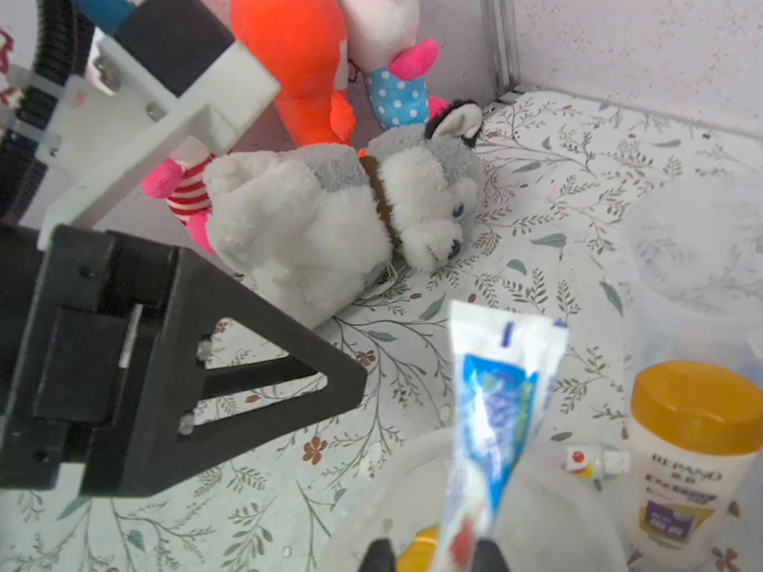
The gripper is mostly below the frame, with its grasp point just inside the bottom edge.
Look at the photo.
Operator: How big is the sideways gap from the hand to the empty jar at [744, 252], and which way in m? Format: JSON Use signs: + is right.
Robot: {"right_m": 0.118}
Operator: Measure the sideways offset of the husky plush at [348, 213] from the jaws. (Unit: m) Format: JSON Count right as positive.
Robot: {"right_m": -0.069}
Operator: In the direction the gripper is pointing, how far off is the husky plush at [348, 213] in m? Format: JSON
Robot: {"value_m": 0.298}
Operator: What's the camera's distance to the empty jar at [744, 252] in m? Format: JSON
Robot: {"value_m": 0.182}
